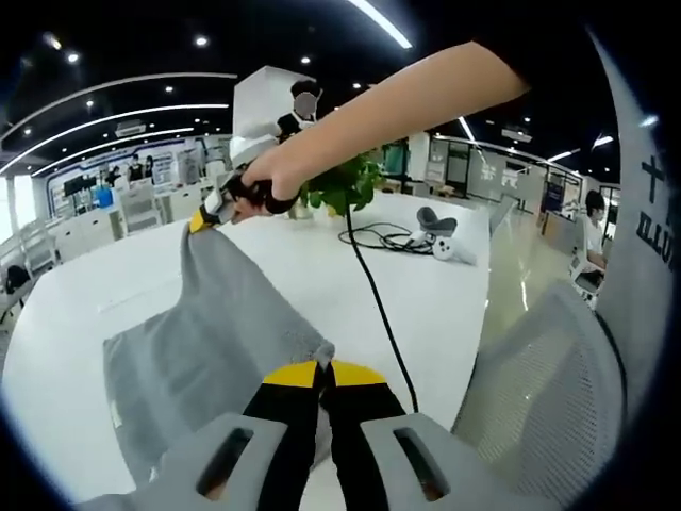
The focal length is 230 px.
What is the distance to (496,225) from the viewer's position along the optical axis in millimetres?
963

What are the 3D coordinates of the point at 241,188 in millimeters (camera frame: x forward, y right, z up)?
(259, -117, 89)

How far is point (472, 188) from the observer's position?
5.163 metres

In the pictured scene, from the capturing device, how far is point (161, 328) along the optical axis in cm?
27.3

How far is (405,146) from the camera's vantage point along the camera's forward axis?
1.780 m

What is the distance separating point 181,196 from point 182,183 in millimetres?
596

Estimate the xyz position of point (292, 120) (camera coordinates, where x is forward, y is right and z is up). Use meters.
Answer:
(1.476, -0.320, 1.060)

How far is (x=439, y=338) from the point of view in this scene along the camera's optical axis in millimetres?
319

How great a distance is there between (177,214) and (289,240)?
236.0 centimetres

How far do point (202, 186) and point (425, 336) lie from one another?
2961mm

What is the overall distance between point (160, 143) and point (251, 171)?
6606mm

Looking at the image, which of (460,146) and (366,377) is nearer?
(366,377)

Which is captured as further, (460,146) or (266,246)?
(460,146)

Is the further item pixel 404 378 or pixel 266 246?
pixel 266 246

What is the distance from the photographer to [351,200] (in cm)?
69.0

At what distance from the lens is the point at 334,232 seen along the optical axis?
75.5 cm

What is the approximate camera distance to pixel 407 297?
424 mm

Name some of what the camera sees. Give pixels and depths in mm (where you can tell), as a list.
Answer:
- mesh chair (544, 394)
- potted plant (343, 183): 687 mm
- white table (75, 309)
- black cable (374, 287)
- grey towel (229, 319)
